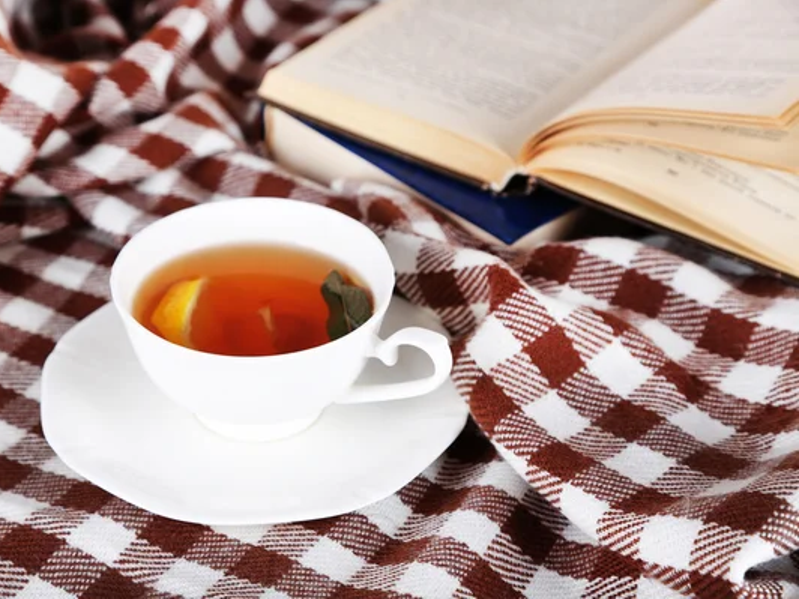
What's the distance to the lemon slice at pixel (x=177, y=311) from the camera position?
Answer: It's about 0.548 m away.
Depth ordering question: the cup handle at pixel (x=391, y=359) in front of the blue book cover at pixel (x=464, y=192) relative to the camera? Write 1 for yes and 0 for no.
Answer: 1
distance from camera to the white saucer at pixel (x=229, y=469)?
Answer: The camera is 0.526 m from the white saucer at pixel (x=229, y=469).
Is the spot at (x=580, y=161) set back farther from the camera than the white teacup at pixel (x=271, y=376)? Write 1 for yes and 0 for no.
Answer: 1
